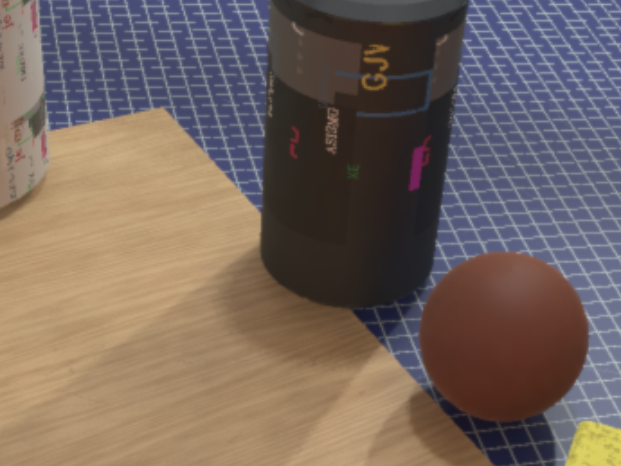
Camera distance of the ball @ (503, 335)?
1: 9.1 inches
2: 16.9 inches
Answer:
2
distance from camera to the surface at (463, 385)?
1: 17.3 inches
2: 34.5 inches
Answer:
1
Can you tell me whether the can @ (359, 114) or the surface at (517, 36) is closer to the camera?
1: the can @ (359, 114)
2: the surface at (517, 36)
Answer:
1
Estimate the camera's range to the surface at (152, 38).
1: 12.9 inches
2: 26.4 inches
3: 54.0 inches
Answer:
2
How far off is the surface at (152, 38) from the can @ (359, 114)?
1: 16.9 inches
2: 9.3 inches
Answer:
2
Camera-to-surface at (171, 286) range?
1: 20.3 inches
2: 33.1 inches
3: 12.5 inches
4: 7.7 inches
Answer:
1
